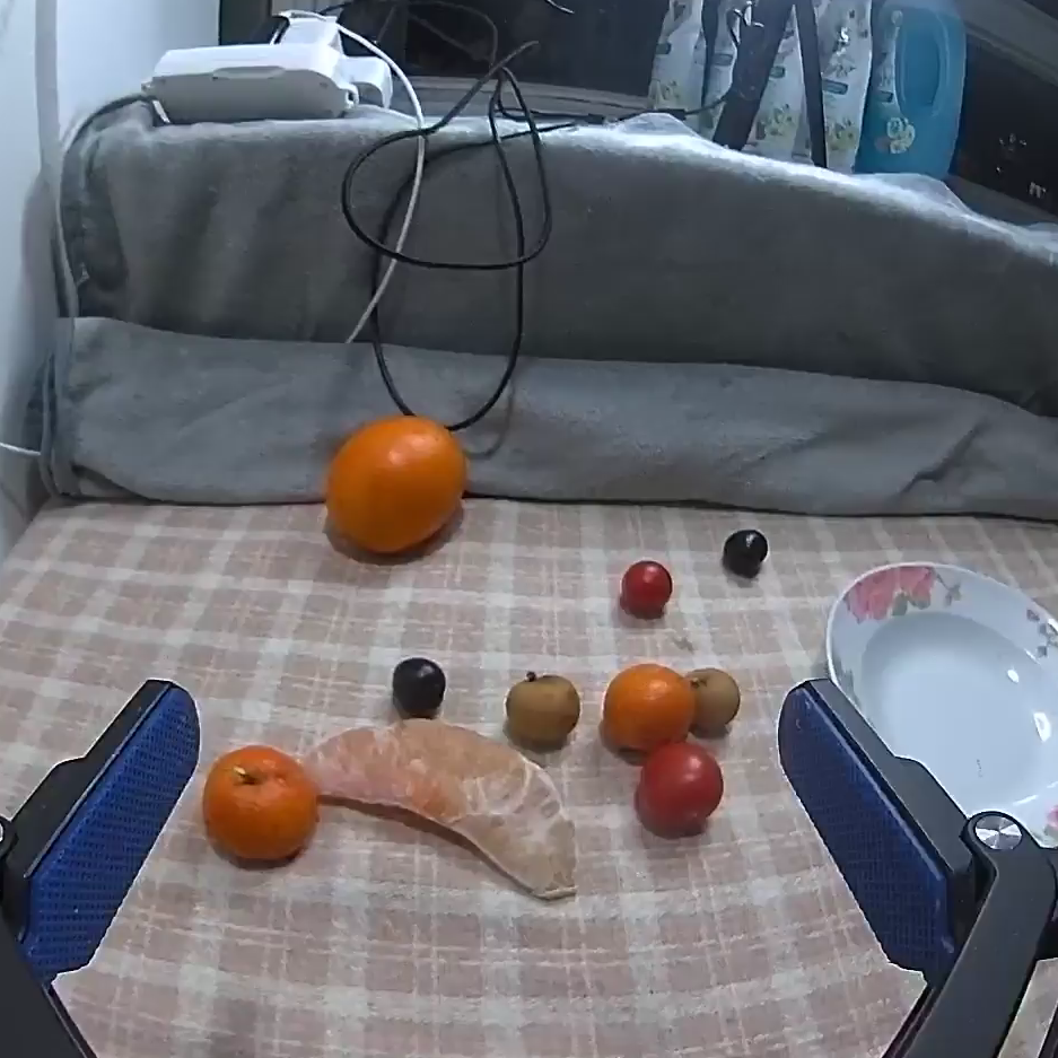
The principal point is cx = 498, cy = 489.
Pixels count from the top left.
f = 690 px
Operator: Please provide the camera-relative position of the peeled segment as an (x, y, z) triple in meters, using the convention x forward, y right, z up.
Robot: (0.225, -0.009, -0.104)
